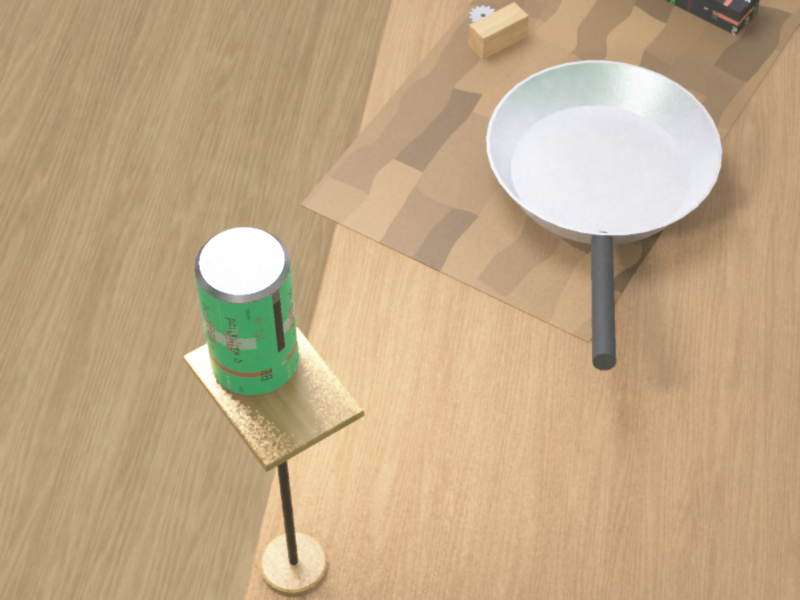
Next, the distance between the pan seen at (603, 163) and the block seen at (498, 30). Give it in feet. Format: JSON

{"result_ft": 0.7}

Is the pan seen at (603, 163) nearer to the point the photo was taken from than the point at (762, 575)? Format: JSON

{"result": false}

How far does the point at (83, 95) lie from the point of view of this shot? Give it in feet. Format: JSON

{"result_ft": 10.0}

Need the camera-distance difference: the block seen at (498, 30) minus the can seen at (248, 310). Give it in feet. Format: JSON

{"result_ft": 2.2}

